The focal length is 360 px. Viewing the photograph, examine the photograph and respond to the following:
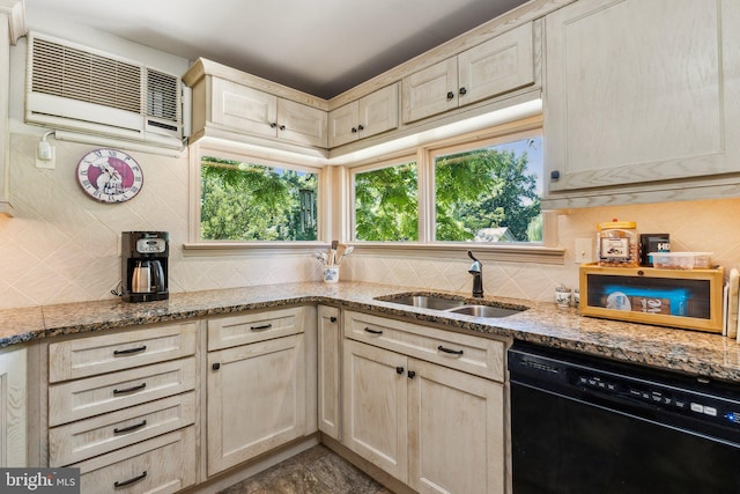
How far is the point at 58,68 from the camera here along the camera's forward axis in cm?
182

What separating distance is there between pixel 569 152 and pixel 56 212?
2449mm

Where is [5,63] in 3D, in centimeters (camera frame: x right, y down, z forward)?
(-149, -75, 149)

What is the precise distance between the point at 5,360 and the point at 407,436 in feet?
5.05

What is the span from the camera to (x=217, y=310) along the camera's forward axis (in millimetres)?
1755

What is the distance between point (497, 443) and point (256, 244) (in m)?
1.90

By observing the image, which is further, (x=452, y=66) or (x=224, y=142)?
(x=224, y=142)

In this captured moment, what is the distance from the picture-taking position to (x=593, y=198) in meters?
1.42

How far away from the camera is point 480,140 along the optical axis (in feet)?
7.14

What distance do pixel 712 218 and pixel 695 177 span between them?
33 cm

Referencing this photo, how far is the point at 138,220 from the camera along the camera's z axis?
209cm

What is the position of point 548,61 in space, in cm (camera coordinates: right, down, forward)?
(74, -77, 151)

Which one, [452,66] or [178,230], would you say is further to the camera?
[178,230]

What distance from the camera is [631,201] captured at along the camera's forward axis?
1.33 m

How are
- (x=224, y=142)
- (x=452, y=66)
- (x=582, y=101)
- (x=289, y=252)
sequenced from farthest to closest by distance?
(x=289, y=252), (x=224, y=142), (x=452, y=66), (x=582, y=101)

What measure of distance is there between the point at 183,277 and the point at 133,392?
2.75 ft

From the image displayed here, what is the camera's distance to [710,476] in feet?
3.01

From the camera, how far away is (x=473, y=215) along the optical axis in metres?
2.24

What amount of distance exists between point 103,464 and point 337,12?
2.27m

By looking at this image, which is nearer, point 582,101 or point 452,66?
point 582,101

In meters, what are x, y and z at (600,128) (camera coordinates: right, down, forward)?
(0.87, -0.45, 1.38)

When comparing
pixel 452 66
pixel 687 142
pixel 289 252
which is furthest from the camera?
pixel 289 252

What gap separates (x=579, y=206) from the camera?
1.46 meters
